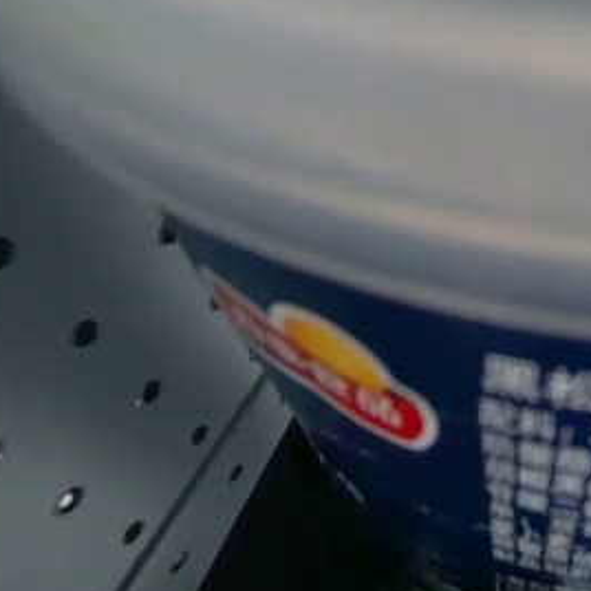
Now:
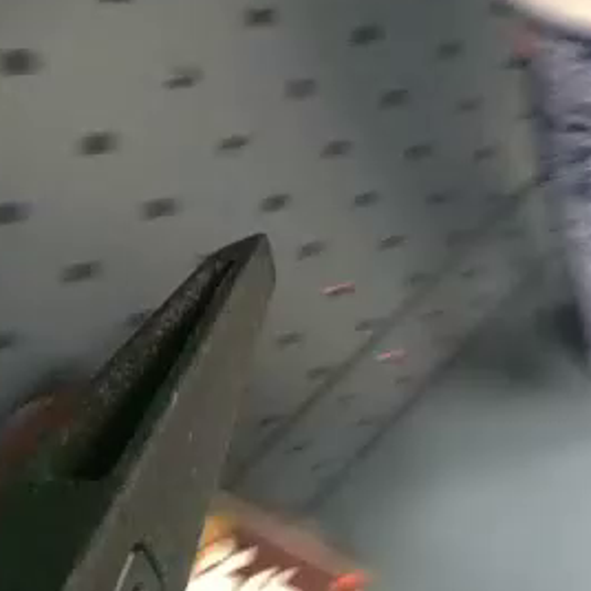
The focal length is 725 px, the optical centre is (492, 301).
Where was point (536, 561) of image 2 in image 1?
out of view
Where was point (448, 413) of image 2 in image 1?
out of view
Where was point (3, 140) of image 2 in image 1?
out of view
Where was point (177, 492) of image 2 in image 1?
on the gripper
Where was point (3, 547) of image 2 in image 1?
on the gripper
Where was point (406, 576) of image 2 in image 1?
out of view
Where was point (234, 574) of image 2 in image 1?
out of view
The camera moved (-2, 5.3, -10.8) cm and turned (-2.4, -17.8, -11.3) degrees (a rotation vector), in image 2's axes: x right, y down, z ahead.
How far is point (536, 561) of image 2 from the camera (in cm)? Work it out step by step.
Same point in image 1: out of view, so can't triangulate
Depth by eye ≈ 27.3 cm
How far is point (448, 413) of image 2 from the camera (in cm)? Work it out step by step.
Same point in image 1: out of view, so can't triangulate
Depth by eye ≈ 31.1 cm
